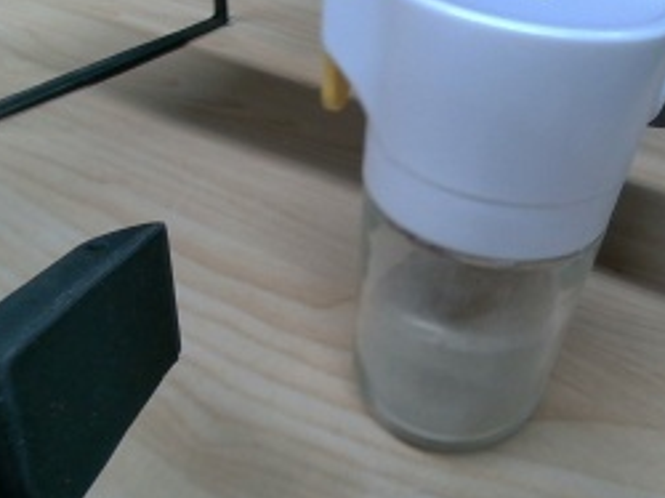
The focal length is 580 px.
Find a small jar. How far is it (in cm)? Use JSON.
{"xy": [461, 315], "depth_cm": 9.7}
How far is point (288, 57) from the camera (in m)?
0.274
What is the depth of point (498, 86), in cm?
7.5
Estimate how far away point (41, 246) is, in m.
0.157
